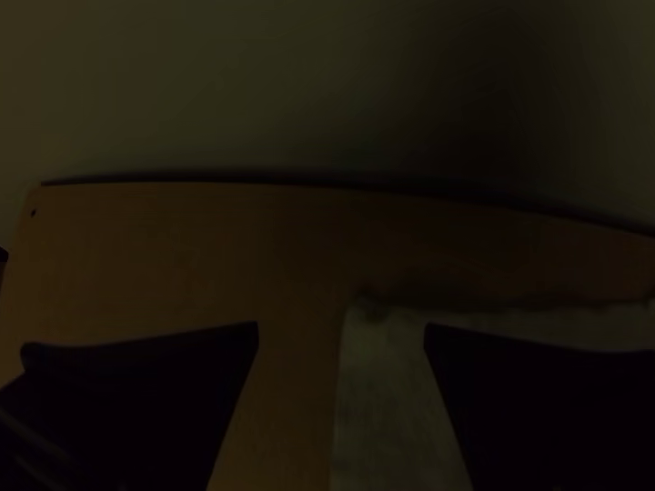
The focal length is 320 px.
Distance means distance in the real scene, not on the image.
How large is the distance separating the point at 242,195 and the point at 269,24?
113 millimetres

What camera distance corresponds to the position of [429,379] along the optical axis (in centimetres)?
16.6

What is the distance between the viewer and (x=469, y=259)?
0.196m

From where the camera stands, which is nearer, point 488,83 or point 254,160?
point 488,83

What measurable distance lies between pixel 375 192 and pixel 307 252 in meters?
0.065

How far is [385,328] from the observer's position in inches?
6.92

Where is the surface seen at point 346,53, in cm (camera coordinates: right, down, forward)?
(0.8, -9.8, 13.9)

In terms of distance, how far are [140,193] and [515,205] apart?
29.9 centimetres

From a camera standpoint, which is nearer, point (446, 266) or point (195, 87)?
point (195, 87)

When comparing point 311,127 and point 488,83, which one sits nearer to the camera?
point 488,83

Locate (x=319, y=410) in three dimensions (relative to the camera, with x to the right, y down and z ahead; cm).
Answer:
(-0.5, 9.1, 15.6)

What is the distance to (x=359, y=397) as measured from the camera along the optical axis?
16.0 centimetres

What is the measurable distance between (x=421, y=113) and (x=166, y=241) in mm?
182

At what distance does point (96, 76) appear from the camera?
13.0 cm

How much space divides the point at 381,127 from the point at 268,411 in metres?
0.184

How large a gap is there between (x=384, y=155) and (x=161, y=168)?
0.168 metres

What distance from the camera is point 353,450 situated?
14.8 cm

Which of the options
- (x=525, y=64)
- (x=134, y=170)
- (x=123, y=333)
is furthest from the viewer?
(x=134, y=170)

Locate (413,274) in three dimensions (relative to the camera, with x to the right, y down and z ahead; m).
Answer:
(0.053, 0.018, 0.189)

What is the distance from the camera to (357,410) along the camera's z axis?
157 mm

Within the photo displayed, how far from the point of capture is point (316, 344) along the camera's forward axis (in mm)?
170

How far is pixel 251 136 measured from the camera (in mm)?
198

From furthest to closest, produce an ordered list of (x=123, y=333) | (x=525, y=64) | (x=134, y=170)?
(x=134, y=170), (x=123, y=333), (x=525, y=64)
